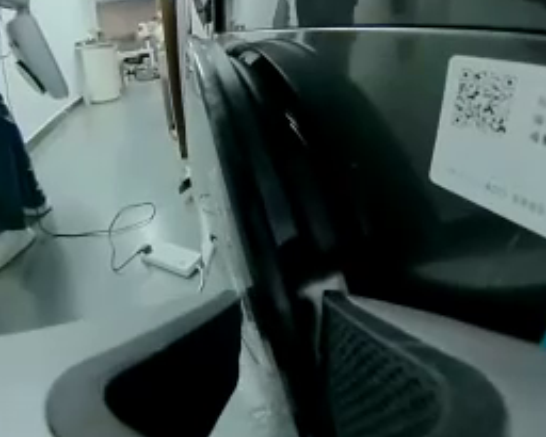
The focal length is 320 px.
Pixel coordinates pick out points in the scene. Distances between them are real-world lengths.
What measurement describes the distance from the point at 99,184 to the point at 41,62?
2.518 feet

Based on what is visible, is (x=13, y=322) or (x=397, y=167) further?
(x=13, y=322)

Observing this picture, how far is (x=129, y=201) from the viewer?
1.534 metres

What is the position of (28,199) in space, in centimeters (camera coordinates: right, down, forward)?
(-112.2, -3.6, 130.9)

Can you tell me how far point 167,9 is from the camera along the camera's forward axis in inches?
56.81

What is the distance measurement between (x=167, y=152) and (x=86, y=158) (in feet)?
1.980

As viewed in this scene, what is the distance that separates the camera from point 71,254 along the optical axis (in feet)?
3.912

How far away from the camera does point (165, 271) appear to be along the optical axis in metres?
1.107

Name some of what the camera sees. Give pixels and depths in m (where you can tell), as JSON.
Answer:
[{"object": "white sticker", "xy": [527, 148], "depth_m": 0.053}, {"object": "door", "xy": [261, 173]}]

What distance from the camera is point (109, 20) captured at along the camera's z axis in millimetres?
3901

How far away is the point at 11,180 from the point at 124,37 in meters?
4.074

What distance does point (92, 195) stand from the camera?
1.600 meters

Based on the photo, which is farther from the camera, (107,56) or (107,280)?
(107,56)

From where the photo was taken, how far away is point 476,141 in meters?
0.064

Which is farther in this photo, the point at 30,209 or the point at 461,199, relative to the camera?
the point at 30,209

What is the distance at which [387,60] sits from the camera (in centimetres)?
9.6

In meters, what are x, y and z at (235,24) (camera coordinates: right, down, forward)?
(-0.032, -0.155, 0.227)

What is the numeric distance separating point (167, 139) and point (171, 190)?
2.762 feet
